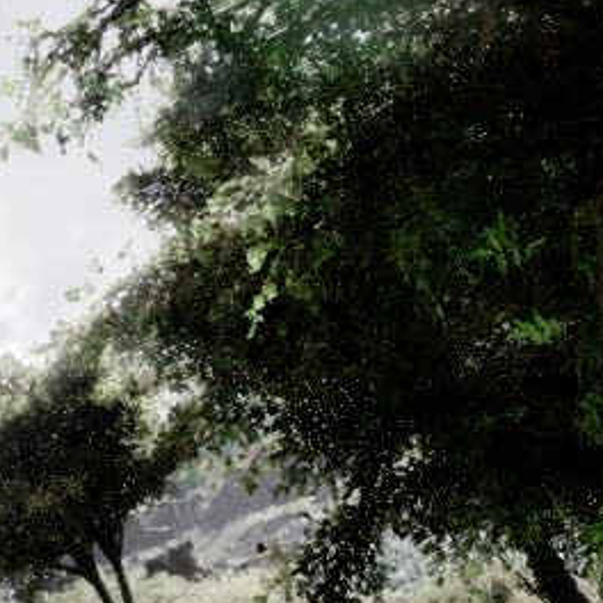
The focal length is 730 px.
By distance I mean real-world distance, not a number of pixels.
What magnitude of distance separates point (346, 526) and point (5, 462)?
17631 millimetres

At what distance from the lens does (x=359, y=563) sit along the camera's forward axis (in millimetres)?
5911

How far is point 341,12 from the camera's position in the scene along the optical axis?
2.69 metres

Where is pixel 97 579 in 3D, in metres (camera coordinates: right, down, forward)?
(-6.01, 7.58, 22.11)

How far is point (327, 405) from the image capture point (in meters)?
5.11

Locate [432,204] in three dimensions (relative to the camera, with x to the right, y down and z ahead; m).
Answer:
(0.41, -0.35, 2.54)

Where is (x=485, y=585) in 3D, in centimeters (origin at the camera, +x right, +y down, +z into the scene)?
(360, 576, 1889)

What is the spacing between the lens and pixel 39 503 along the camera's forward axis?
19.2m

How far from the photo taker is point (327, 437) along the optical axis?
4868 mm

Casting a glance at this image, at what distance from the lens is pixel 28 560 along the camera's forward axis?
2051cm

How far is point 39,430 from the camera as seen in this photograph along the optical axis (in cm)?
2193

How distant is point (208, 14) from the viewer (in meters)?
2.53

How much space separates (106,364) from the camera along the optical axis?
69.4 ft
